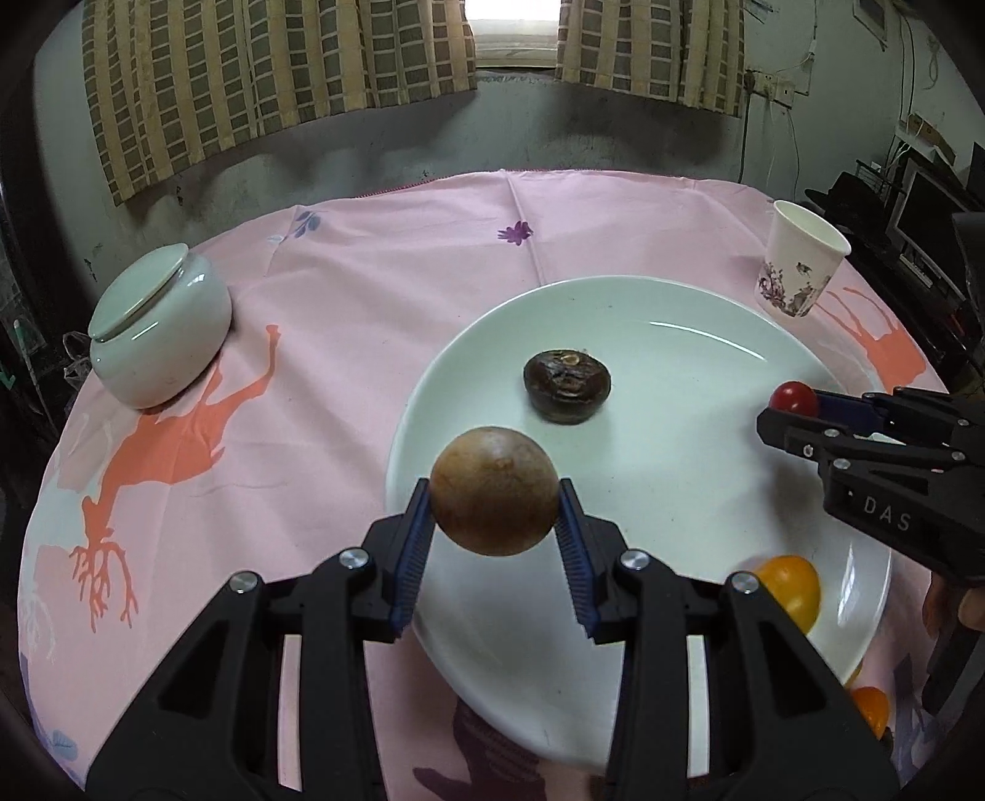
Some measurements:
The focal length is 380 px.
[request] If a scanner read this picture from top to bottom, which of the brown round fruit at (494, 482) or the patterned paper cup would get scanned first?
[reply] the patterned paper cup
[request] If the patterned paper cup were pushed sideways until it fit snugly against the brown round fruit at (494, 482), which way would it travel in the photo, left or right?
[reply] left
[request] To find the brown round fruit at (494, 482) in the image after spotting the patterned paper cup, should I look right or left?
[reply] left
[request] If the arm drove the camera straight at either of the patterned paper cup or the brown round fruit at (494, 482) at the same speed, which would leave less time to stop before impact?
[reply] the brown round fruit
[request] Does reaching the patterned paper cup with the camera take a longer move than reaching the brown round fruit at (494, 482)?
[reply] yes
[request] Reading the photo right to left like a line of Arabic text, do you come to the plate at (671, 460) before or after the photo's centre?
[reply] before
